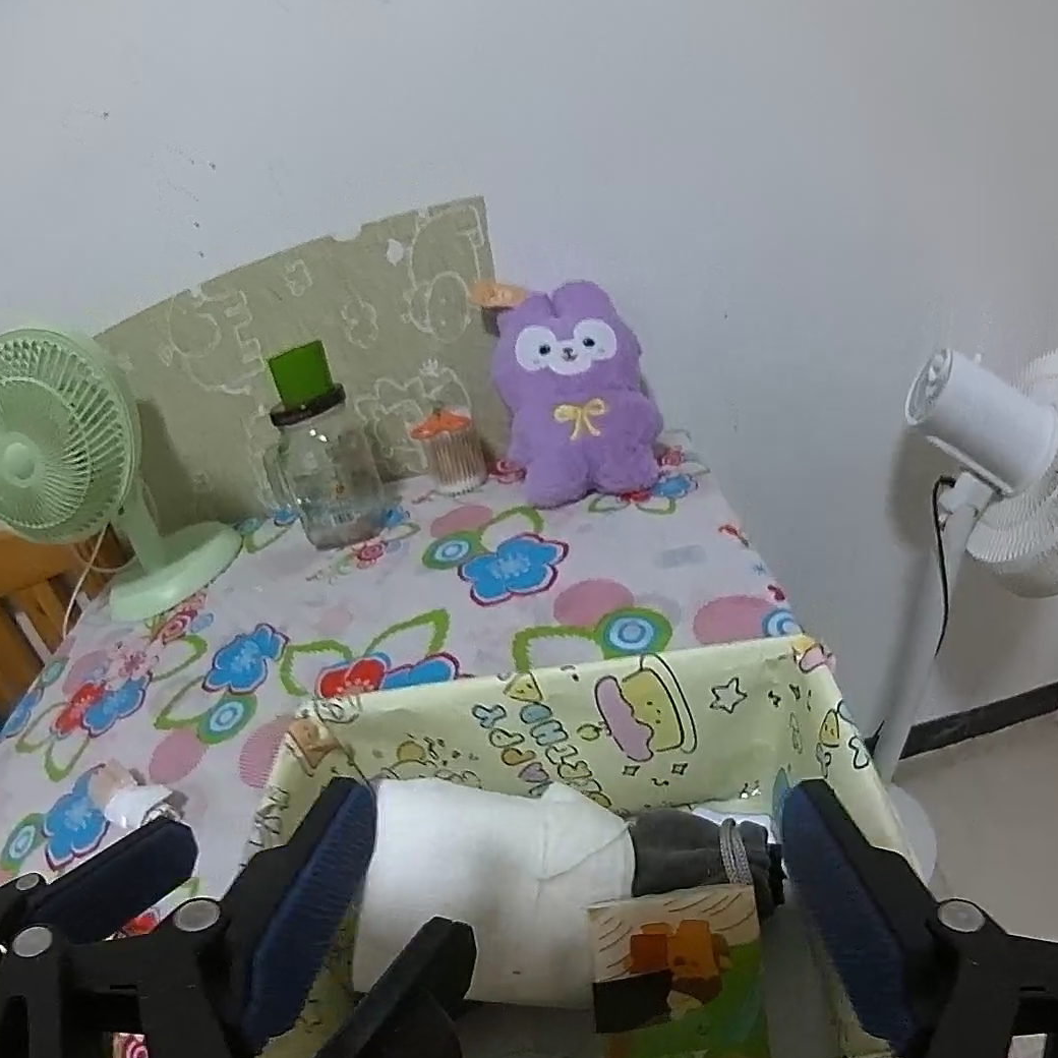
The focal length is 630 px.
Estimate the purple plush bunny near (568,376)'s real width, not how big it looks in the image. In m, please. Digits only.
0.120

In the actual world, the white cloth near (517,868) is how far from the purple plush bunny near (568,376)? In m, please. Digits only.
0.429

